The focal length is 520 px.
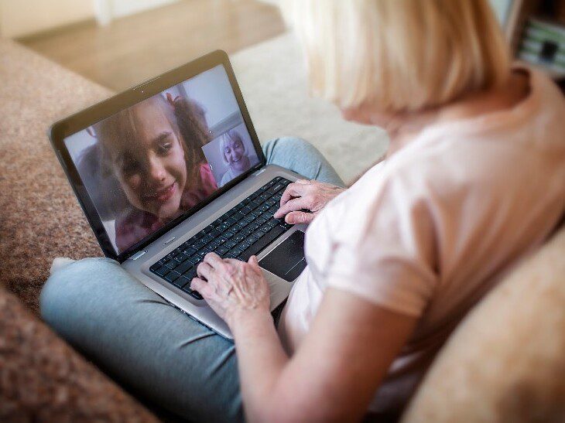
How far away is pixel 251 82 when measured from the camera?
8.06ft

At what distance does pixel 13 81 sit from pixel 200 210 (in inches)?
53.7

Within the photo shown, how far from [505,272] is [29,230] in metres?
1.12

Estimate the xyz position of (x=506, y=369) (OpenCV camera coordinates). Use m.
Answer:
(0.21, 0.15, 0.50)

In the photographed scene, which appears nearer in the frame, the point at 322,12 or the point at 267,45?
the point at 322,12

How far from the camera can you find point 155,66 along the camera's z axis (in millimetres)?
2645

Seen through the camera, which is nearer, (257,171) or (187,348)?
(187,348)

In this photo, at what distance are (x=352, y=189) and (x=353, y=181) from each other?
903 mm

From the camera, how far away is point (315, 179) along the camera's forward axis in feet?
3.99

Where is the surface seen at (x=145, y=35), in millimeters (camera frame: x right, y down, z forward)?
(-804, -1033, 3027)

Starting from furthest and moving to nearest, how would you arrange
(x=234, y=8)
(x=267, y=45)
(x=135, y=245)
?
(x=234, y=8) > (x=267, y=45) > (x=135, y=245)

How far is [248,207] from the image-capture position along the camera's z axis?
112 cm

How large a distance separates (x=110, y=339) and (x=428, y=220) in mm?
530

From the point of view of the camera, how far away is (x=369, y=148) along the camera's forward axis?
202 cm

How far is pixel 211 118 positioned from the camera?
1.11 meters

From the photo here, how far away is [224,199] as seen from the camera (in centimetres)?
115

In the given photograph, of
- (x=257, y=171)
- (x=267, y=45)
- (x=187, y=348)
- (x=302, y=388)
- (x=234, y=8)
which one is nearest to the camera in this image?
(x=302, y=388)

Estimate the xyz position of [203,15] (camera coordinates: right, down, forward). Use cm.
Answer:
(-50, -125, 328)

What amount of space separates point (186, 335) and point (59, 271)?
26 centimetres

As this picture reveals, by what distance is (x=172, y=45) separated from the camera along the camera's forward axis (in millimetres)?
2891

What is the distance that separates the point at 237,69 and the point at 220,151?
61.9 inches

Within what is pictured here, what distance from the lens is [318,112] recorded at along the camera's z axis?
7.31 ft

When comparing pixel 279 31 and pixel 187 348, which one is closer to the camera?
pixel 187 348
